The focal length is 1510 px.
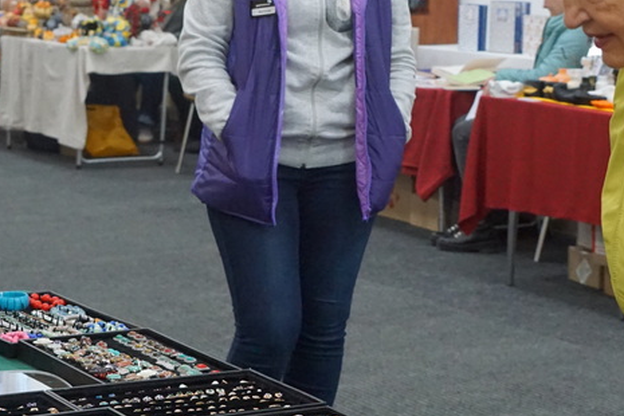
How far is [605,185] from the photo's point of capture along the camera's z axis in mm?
1834

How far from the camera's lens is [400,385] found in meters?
4.71

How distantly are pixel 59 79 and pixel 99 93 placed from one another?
45 cm

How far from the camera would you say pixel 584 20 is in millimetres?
1622

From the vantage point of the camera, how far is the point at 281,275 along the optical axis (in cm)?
298

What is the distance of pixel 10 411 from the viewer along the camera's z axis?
85.9 inches

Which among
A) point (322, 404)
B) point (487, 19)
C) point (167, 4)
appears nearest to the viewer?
point (322, 404)

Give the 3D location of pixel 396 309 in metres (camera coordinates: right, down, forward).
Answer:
(0.32, 0.38, 5.71)

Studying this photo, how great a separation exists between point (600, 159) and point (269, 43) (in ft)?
9.29

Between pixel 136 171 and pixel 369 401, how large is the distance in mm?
4753

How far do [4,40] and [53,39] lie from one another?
1.67 feet

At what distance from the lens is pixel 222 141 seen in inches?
118

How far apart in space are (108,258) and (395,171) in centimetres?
365

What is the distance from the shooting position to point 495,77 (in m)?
6.62

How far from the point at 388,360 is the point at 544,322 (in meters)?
0.82

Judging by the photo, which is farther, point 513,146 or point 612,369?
point 513,146

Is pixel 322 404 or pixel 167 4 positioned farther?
pixel 167 4

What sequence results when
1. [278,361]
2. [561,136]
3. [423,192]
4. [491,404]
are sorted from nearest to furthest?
[278,361], [491,404], [561,136], [423,192]

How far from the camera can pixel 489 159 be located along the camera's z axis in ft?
19.8

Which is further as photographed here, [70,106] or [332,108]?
[70,106]

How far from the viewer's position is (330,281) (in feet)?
10.1

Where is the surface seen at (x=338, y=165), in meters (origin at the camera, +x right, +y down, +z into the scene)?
(0.05, -0.09, 3.04)

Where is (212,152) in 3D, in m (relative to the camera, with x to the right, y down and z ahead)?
(-0.20, -0.11, 3.02)
